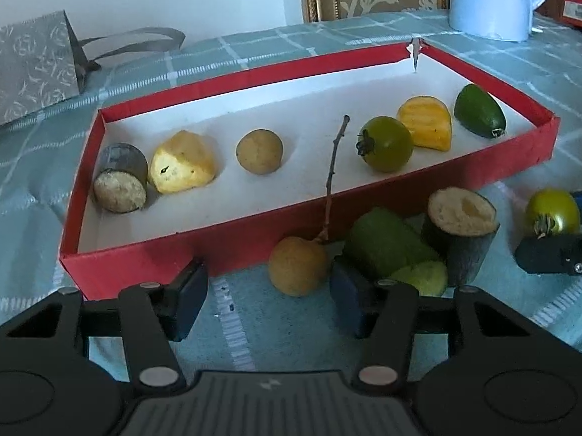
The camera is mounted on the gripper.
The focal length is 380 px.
Q1. hey, quick one: which side does the green tomato at x=385, y=145 need to scoot toward to be centred horizontally in the picture?
A1. Left.

Q2. Would the green tomato at x=385, y=145 be too wide to fit between fingers spread 73 millimetres apart? Reply YES or NO.
A2. NO.

